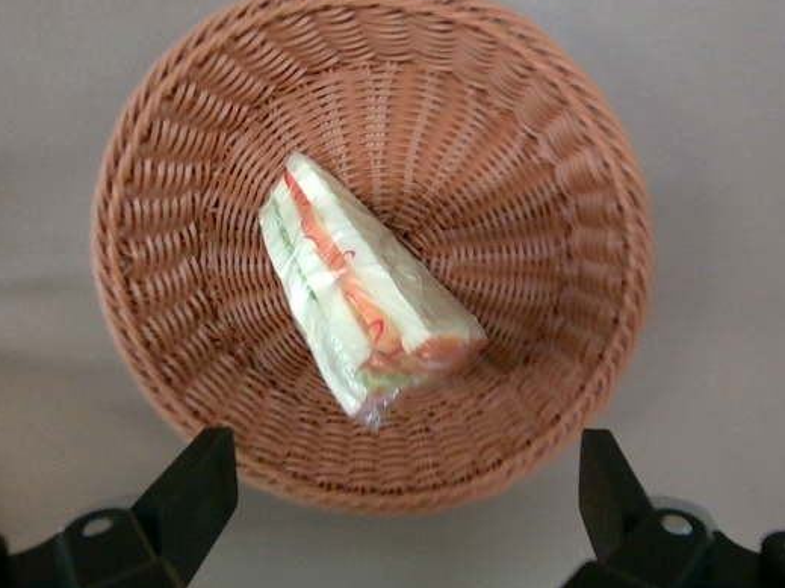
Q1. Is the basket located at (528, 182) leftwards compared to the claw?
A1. no

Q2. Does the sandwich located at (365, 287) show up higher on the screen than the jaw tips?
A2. yes

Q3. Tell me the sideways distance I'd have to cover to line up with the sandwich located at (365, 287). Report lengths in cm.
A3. left: 2.7 centimeters

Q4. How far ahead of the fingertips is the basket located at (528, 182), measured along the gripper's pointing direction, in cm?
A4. roughly 18.6 centimeters

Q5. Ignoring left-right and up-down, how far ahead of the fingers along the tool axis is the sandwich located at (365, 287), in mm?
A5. roughly 97 millimeters

